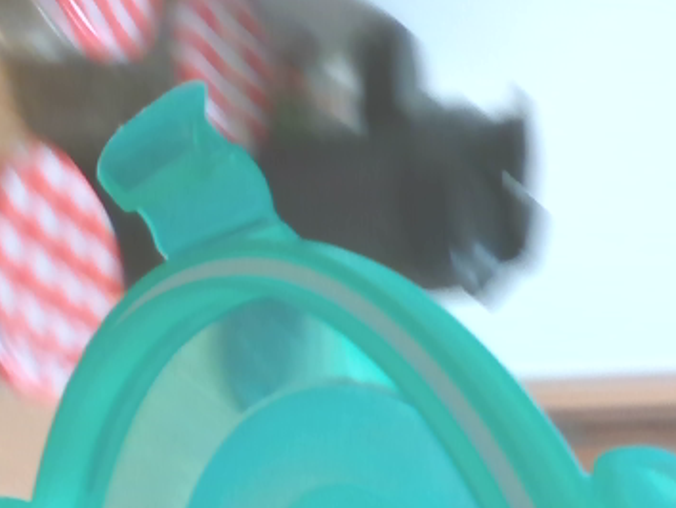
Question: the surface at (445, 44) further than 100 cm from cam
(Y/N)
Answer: N

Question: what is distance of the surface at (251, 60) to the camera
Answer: 57.2 cm

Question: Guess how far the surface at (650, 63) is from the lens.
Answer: 62.2 cm

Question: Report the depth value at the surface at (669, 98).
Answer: 65.4 cm

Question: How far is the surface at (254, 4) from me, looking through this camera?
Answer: 57.7 cm

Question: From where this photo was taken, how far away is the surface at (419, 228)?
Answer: 52.1 cm

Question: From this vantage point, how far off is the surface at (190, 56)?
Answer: 51.6 cm

